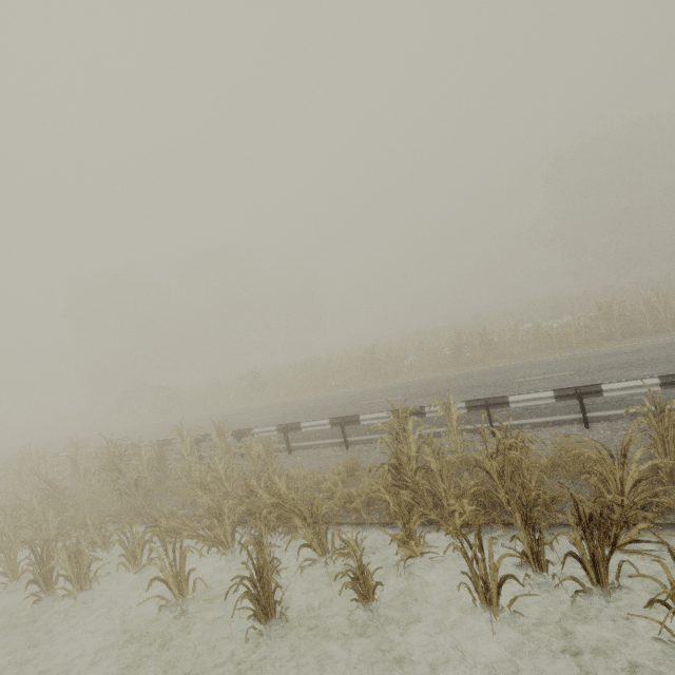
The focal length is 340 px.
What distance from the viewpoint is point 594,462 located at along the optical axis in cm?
604

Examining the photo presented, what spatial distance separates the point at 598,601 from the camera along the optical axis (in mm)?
4195

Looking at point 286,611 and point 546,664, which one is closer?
point 546,664

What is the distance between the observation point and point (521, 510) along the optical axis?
4637mm

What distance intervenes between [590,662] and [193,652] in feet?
18.1

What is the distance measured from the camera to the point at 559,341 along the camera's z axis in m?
16.3

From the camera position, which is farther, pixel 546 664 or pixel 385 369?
pixel 385 369

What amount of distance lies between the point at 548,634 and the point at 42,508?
1069 centimetres

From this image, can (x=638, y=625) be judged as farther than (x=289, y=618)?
No

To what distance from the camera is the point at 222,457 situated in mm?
9867

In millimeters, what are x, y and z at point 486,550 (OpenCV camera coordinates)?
(2430, 3461, 5496)

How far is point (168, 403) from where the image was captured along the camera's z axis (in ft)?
90.1

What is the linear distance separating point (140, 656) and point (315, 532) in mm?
3400

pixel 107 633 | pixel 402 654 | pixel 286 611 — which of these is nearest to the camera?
pixel 402 654

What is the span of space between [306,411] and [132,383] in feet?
71.4

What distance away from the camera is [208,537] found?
22.6ft

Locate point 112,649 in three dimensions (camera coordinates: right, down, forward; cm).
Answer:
(-386, 535, 579)

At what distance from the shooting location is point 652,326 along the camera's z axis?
1505 cm

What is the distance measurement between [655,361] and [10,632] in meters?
17.4

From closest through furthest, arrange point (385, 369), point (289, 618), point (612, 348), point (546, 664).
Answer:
point (546, 664)
point (289, 618)
point (612, 348)
point (385, 369)

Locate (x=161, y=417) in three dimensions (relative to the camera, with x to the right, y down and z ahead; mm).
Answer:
(-13902, 6304, 26719)
